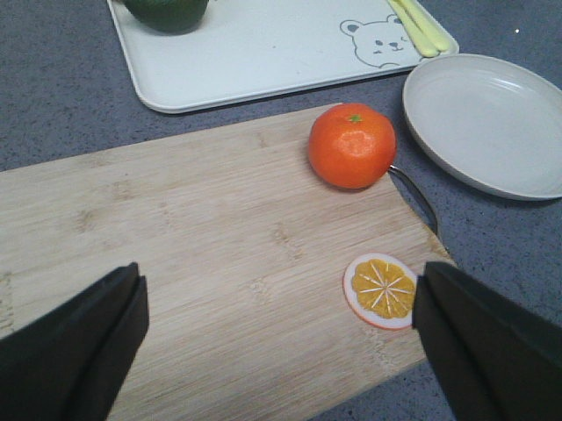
the plate at x=485, y=116 left-right relation to gripper:
Right
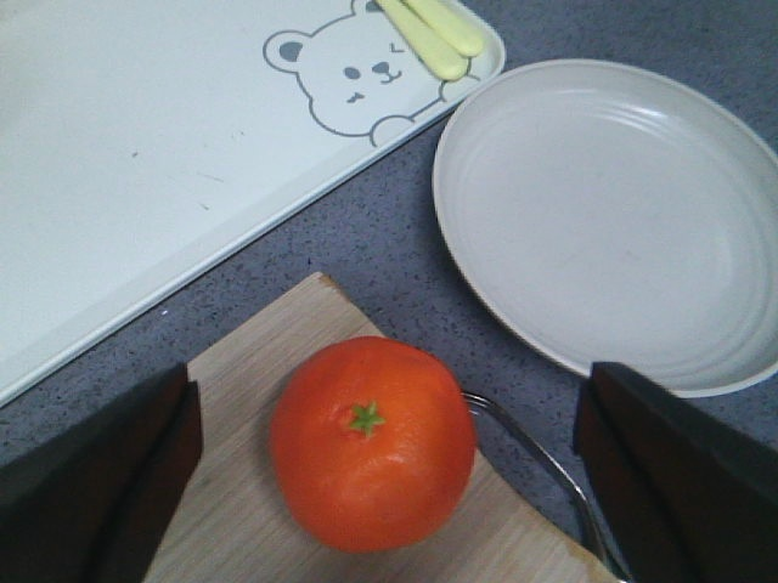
the plate at x=605, y=199 left-right relation to gripper:
Right
